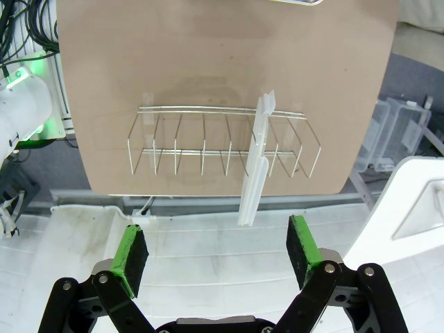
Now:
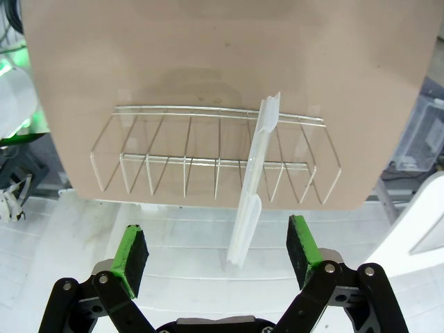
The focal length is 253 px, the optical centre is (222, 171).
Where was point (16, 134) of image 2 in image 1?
[30, 138]
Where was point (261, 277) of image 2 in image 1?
[254, 280]
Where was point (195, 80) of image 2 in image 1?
[207, 85]
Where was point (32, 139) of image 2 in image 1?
[42, 146]
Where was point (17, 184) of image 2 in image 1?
[10, 201]
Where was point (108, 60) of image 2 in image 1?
[136, 67]
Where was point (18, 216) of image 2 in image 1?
[12, 232]
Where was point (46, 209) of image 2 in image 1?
[38, 226]
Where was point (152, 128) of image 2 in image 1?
[169, 125]
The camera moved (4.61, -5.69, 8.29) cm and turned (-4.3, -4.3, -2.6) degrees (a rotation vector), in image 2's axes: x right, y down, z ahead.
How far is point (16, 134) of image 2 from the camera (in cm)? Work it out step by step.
Same point in image 1: (30, 138)
Lens distortion: too large to triangulate
Depth by eye ≈ 47.4 cm
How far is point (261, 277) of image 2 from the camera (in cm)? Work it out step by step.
Same point in image 1: (254, 280)
Lens distortion: too large to triangulate
Depth by eye ≈ 138.2 cm
